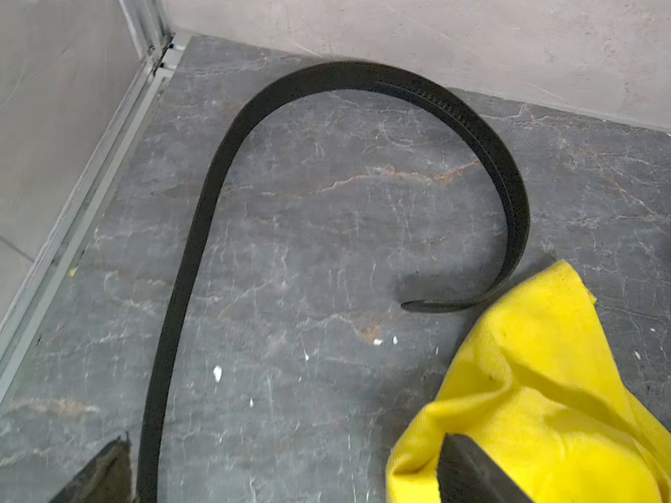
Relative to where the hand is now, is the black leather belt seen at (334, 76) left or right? right
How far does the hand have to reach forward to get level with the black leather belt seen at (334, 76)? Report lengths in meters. 0.39
